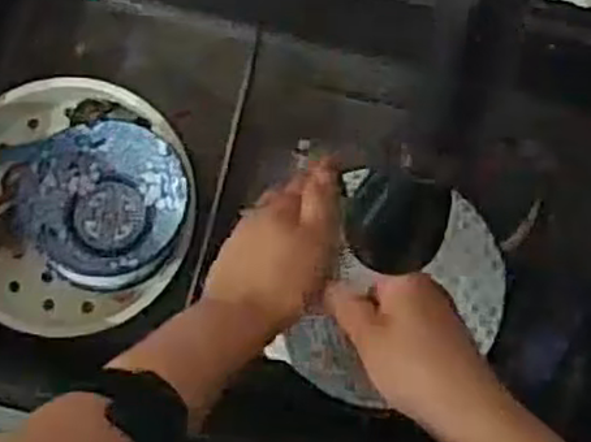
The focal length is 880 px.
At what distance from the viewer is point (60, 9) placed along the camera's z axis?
0.808 m

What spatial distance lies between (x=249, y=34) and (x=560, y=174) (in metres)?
0.315

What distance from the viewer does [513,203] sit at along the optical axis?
848 millimetres

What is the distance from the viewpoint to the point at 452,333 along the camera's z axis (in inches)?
19.60

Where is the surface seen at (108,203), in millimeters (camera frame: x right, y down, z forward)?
(-152, -15, 721)

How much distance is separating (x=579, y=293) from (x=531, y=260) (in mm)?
54

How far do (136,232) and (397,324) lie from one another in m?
0.305

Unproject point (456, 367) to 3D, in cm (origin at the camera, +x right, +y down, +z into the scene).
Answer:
(8.5, 7.6, 48.5)

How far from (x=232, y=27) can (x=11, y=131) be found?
232mm

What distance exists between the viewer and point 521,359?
85.6 cm

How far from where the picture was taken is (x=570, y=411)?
820 millimetres

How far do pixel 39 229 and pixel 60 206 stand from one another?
0.025 m

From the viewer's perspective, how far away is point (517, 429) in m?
0.466

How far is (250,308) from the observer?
1.731 ft

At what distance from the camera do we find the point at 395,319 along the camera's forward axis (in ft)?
1.624

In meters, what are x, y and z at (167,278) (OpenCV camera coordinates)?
(-0.112, 0.049, 0.778)

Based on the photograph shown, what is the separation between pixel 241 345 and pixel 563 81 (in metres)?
0.430

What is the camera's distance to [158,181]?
73.0 cm
